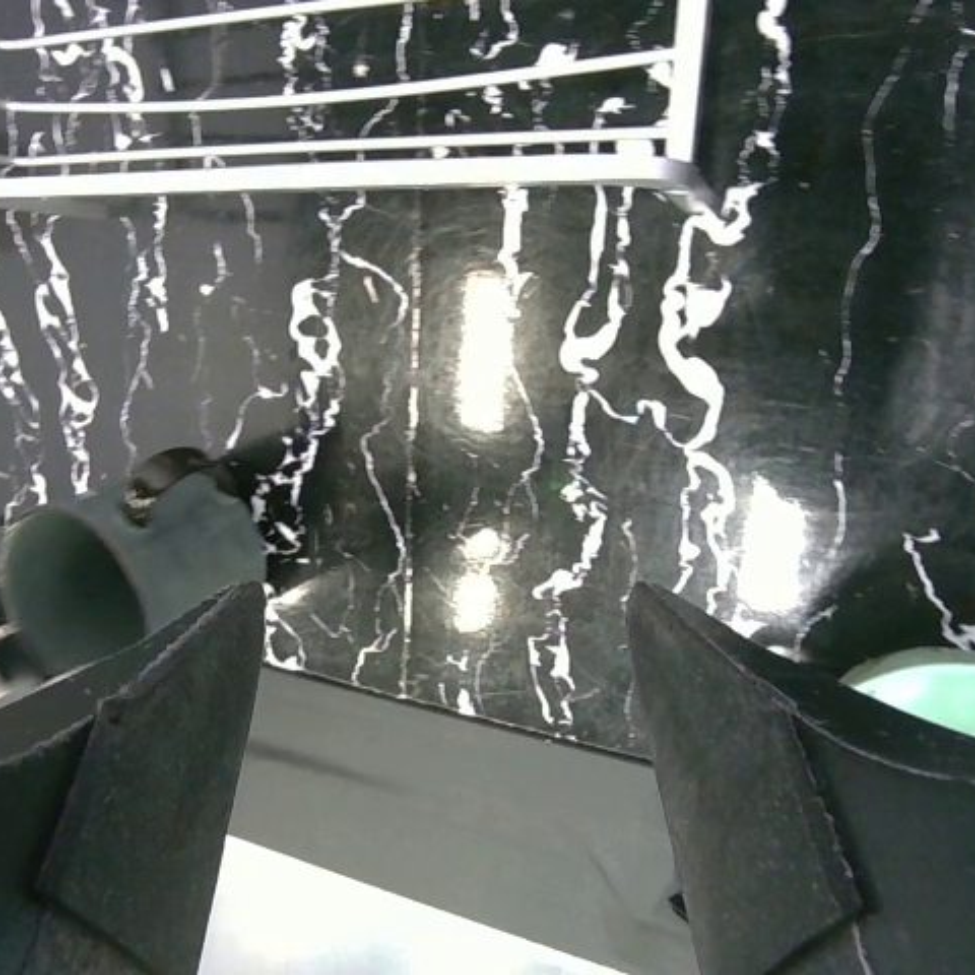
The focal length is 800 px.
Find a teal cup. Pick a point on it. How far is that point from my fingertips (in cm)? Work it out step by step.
Where the fingertips would meet: pixel (443, 600), depth ~ 14.9 cm
Teal cup: pixel (104, 577), depth ~ 37.5 cm
Forward = object depth - fingertip depth = 37.5 - 14.9 = 22.6 cm
Right of the fingertips ~ -16.3 cm
Down from the fingertips ~ 1.9 cm
Straight-line distance = sqrt(forward**2 + right**2 + down**2) = sqrt(22.6**2 + (-16.3)**2 + 1.9**2) = 27.9 cm
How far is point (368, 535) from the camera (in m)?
0.387
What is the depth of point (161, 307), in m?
0.401
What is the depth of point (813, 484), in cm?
30.2
